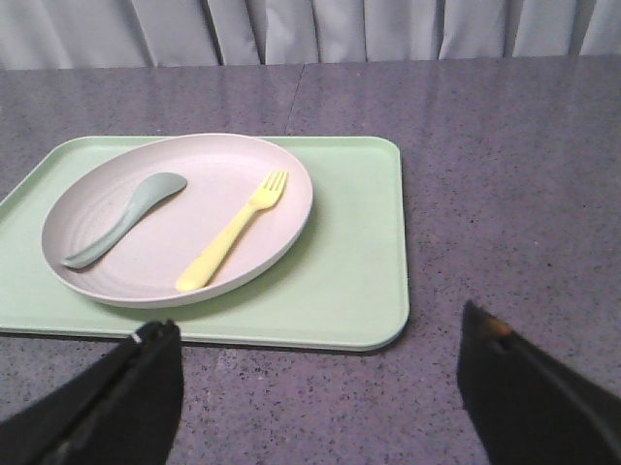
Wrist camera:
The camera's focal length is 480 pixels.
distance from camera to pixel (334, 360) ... 31 cm.
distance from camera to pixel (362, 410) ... 29 cm.
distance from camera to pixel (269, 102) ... 62 cm.
